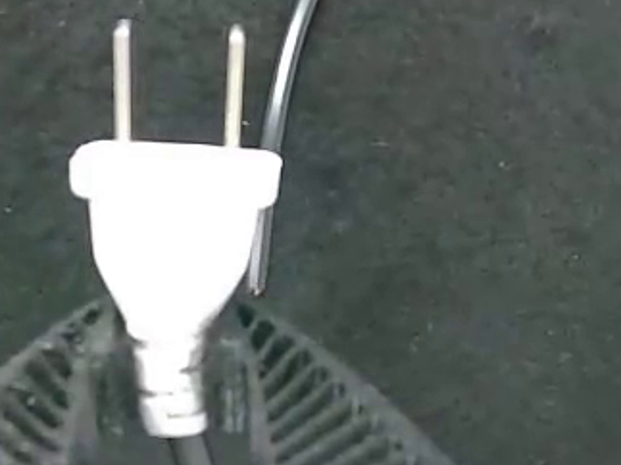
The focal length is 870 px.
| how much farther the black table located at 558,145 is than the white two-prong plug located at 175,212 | 11cm |
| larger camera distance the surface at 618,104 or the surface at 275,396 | the surface at 618,104 |
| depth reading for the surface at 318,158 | 20cm |
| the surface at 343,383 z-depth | 10cm |
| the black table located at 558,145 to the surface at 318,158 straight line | 6cm |
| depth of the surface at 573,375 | 20cm |
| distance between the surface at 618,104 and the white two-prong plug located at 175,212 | 15cm |
